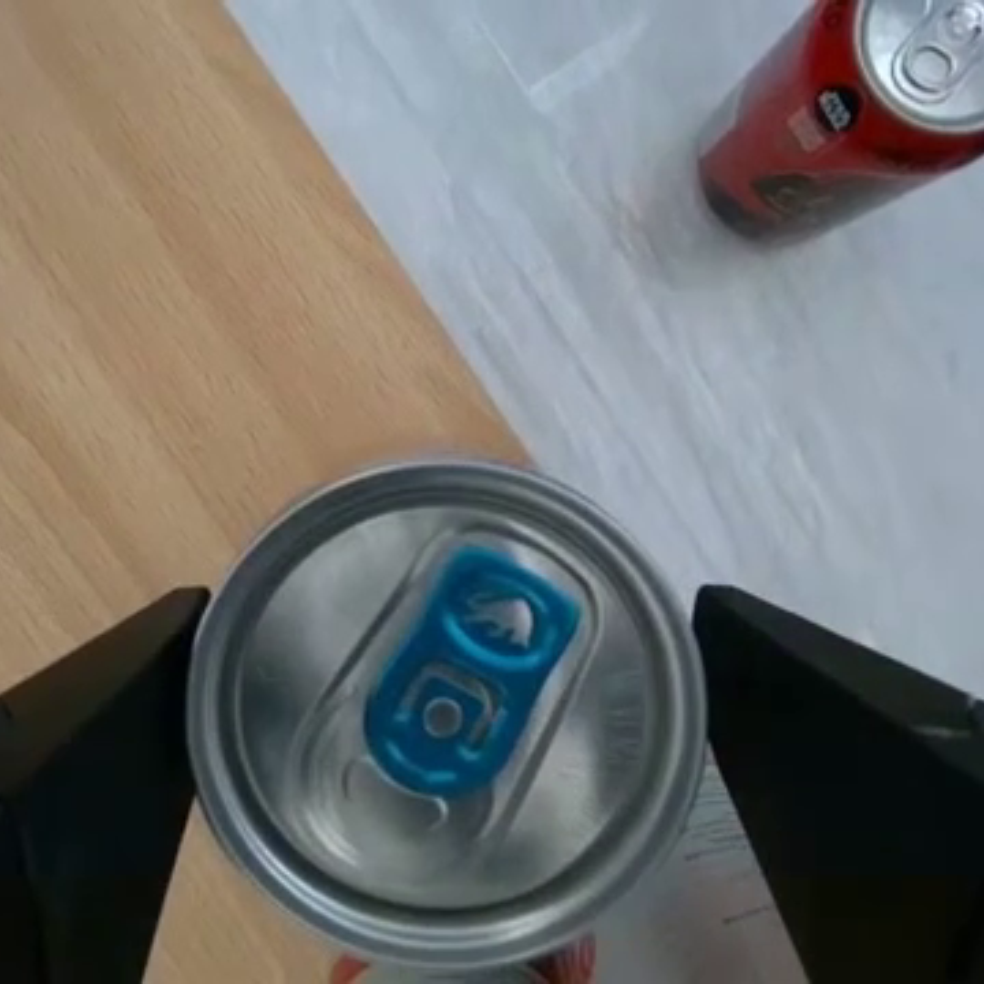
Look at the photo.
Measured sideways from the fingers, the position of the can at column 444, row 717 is 0.3cm to the left.
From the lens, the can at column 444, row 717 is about 8.9cm away.
